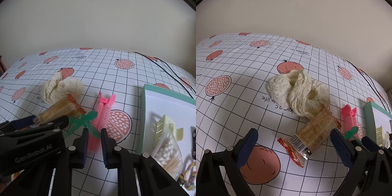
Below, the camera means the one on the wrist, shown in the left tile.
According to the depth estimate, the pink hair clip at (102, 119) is 14 centimetres from the camera.
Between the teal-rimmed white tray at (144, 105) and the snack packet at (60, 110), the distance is 14 centimetres.
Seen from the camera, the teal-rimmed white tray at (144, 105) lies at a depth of 14 centimetres.
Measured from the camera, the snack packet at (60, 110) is 15 centimetres away.
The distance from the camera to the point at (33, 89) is 24 centimetres.
